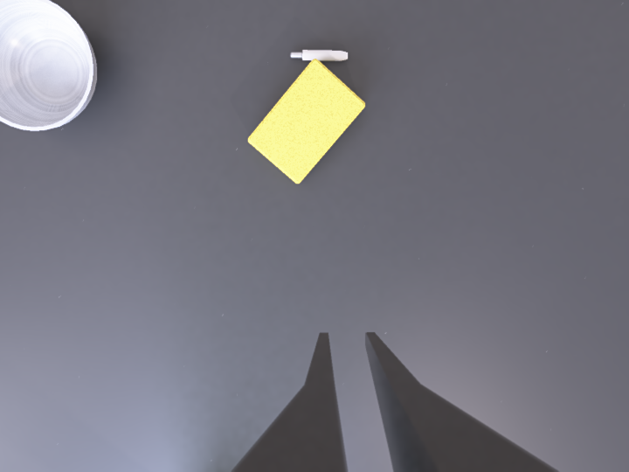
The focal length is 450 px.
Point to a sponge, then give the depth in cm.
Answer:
(307, 121), 39.6 cm

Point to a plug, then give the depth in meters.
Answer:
[320,55], 0.409 meters

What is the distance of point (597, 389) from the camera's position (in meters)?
0.471

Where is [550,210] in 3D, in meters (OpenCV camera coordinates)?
(0.229, -0.025, 0.439)

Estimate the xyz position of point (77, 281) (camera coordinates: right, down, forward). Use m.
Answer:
(-0.239, 0.046, 0.457)

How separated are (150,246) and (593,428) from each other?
1.631 ft

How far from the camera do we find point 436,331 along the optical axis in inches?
18.19

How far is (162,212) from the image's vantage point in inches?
17.48

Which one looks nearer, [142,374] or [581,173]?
[581,173]

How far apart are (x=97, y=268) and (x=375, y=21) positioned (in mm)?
357

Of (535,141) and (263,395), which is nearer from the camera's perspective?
(535,141)

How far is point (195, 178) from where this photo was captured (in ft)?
1.436

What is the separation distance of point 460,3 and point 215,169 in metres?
0.270

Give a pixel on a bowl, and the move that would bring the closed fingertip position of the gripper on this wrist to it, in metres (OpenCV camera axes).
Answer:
(43,65), offset (-0.260, -0.189, 0.271)

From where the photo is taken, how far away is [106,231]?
0.448 metres

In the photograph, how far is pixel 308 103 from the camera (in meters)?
0.393

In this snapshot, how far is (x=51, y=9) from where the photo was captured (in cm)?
38.3

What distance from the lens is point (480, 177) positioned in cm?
43.4

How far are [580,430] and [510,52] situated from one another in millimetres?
392
